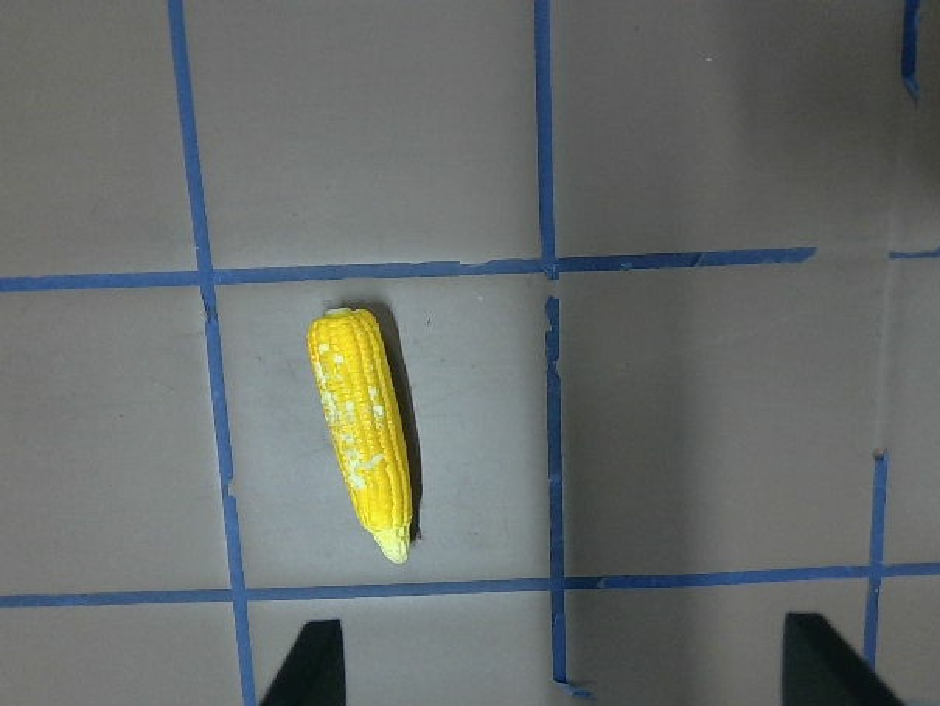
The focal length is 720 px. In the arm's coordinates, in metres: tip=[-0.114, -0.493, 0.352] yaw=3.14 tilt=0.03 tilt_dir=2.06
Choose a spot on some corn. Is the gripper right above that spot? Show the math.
Corn: at (347, 350)
Spot straight below the gripper: (516, 388)
Error right in the picture ≈ -0.109 m
Error up in the picture ≈ 0.035 m
Picture right, in the arm's axes = (cos(yaw), sin(yaw)) = (cos(3.14), sin(3.14)) = (-1.000, 0.002)
Picture up, in the arm's axes = (-sin(yaw), cos(yaw)) = (-0.002, -1.000)
Move = error right · picture right + error up · picture up = -0.109 · (-1.000, 0.002) + 0.035 · (-0.002, -1.000) = (0.109, -0.035) m
Goal = tip + move = (-0.114, -0.493) + (0.109, -0.035) = (-0.005, -0.528) m
Length of the move = √(0.109² + (-0.035)²) = 0.114 m
Lined up (within 0.02 m)? 0.114 ≥ 0.02, so no
